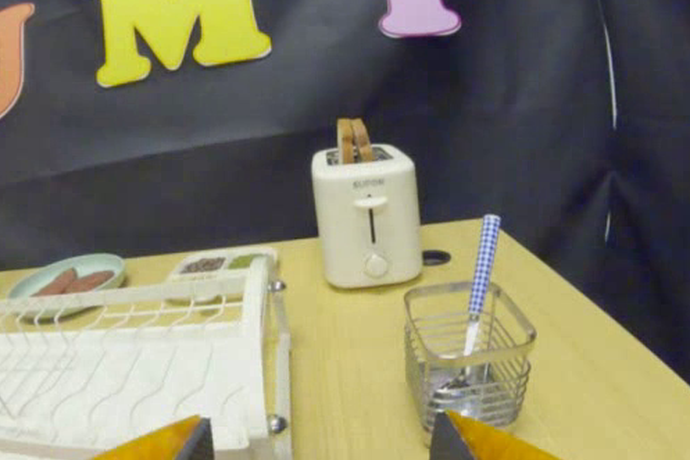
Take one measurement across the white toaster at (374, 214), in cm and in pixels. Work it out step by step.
True size ~ 11.8 cm
Endpoints: (317, 221), (418, 210)
Size in pixels = sqrt((418 - 317)**2 + (221 - 210)**2) = 102 px
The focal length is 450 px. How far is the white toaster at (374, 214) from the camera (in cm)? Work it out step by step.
Depth = focal length * true size / size in pixels = 450 * 11.8 / 102 = 52.1 cm
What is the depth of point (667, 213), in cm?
67.8
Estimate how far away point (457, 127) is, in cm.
82.1
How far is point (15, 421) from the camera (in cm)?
29.6
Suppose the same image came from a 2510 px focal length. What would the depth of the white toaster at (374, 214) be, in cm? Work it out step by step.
Depth = focal length * true size / size in pixels = 2510 * 11.8 / 102 = 290.4 cm
